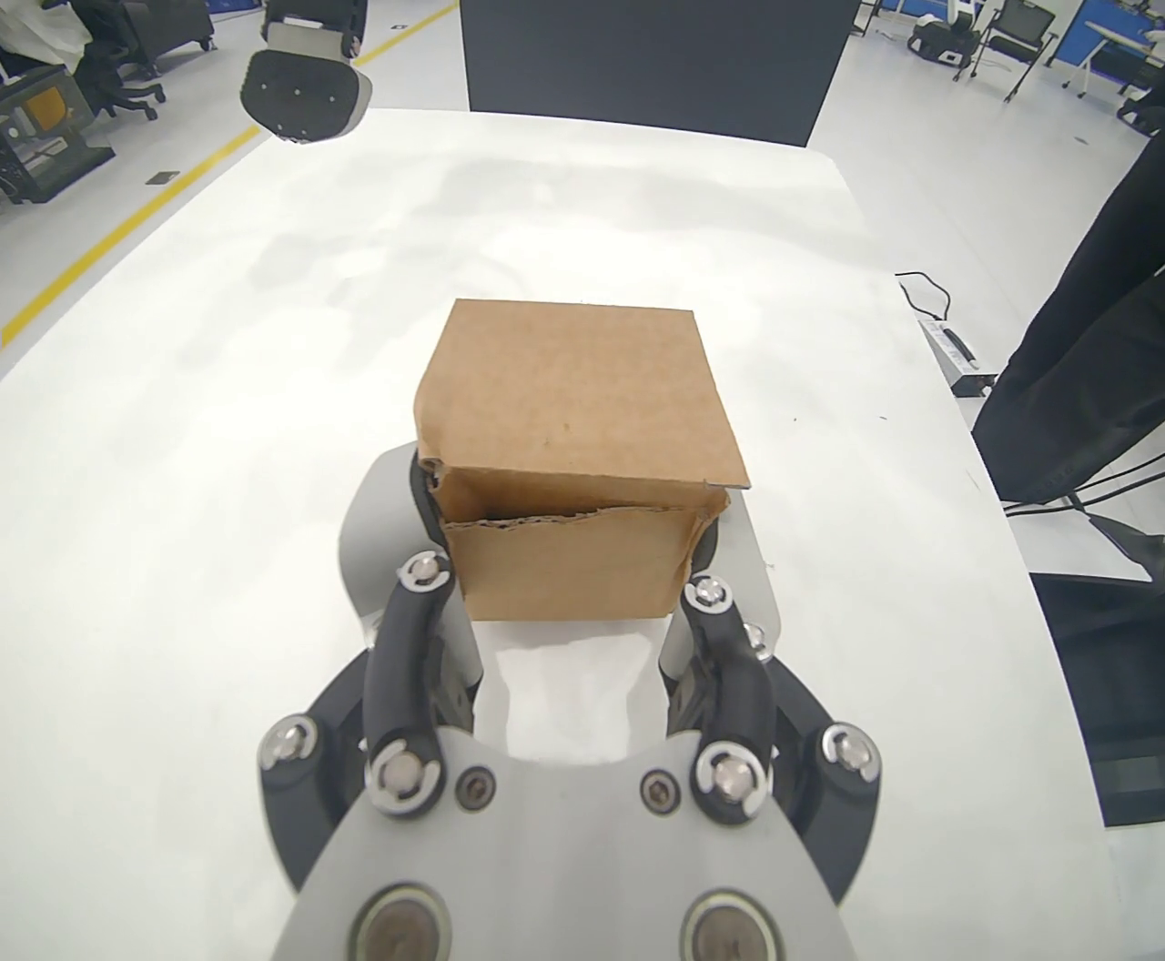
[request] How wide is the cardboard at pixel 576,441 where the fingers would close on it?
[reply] Close to 7.3 centimetres.
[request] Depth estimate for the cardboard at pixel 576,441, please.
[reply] 10.2 centimetres, roughly.
